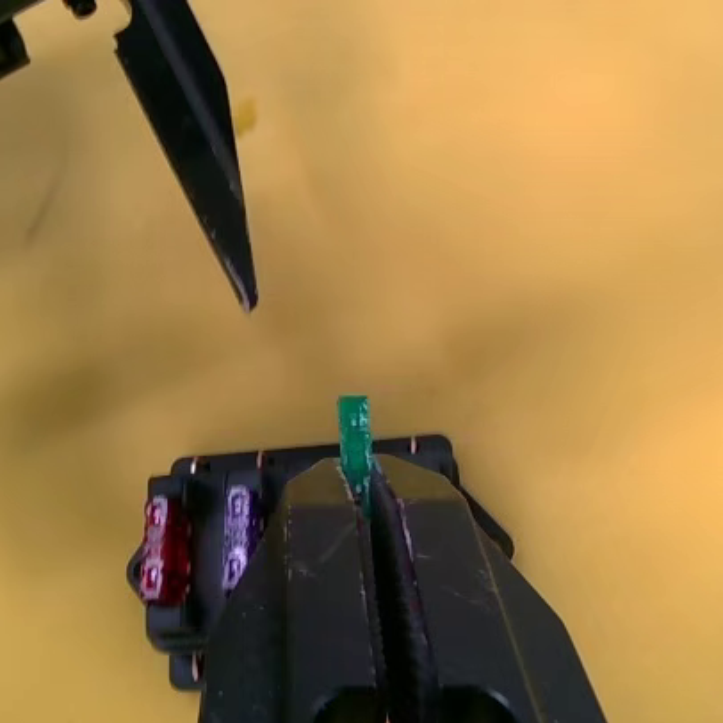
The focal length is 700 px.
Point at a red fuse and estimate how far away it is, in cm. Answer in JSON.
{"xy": [166, 565], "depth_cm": 14.0}
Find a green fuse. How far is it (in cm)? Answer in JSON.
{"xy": [357, 462], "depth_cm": 9.3}
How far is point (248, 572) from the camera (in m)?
0.071
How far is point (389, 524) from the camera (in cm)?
7.7
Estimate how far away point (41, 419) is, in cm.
18.4
